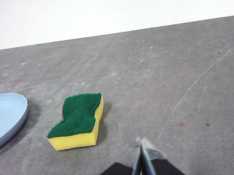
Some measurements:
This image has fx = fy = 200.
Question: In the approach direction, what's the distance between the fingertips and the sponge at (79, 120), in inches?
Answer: I'd say 6.3 inches.

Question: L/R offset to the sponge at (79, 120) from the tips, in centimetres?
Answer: 9.3 centimetres left.

